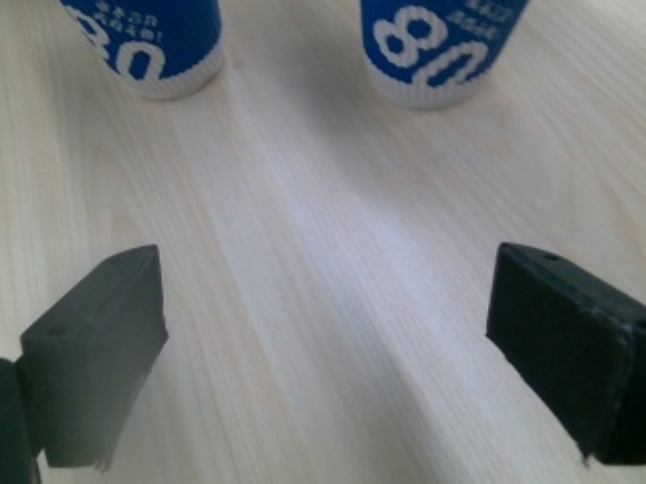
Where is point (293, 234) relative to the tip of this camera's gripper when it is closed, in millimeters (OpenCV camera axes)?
(-12, -9, 67)

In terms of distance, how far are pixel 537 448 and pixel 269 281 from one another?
4.19 inches

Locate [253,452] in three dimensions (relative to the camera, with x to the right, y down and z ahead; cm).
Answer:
(-2.4, 7.1, 14.6)

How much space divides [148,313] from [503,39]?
170mm

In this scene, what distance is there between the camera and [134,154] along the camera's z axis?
20.2 centimetres

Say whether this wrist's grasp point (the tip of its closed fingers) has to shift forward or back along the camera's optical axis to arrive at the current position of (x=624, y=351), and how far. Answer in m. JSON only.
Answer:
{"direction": "back", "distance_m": 0.046}

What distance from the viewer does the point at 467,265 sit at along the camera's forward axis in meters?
0.172

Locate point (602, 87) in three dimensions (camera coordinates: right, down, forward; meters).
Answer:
(0.126, -0.070, 0.207)

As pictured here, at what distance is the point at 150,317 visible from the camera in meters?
0.086

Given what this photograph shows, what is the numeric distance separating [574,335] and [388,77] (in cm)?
14.8

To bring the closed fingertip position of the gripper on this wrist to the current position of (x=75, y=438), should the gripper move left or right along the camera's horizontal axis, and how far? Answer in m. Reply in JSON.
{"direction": "left", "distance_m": 0.038}

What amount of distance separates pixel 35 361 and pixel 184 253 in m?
0.119

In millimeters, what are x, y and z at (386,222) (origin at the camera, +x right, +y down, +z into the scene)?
(25, -8, 181)

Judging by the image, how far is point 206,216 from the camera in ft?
0.608

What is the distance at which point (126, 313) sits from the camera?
0.246 ft

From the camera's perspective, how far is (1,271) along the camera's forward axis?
0.582 feet

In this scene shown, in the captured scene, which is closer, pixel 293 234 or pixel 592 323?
pixel 592 323

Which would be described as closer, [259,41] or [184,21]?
[184,21]

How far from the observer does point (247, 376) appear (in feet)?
0.513

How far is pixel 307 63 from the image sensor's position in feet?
0.730

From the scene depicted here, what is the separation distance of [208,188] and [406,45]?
100mm

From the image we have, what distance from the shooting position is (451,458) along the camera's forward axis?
14.4cm

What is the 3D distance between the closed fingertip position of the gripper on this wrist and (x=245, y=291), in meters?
0.066

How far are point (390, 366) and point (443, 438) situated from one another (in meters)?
0.028

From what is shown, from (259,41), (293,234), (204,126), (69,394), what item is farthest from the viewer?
(259,41)

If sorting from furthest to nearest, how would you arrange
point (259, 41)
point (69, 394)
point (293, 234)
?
point (259, 41), point (293, 234), point (69, 394)

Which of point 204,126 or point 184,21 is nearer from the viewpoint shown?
point 184,21
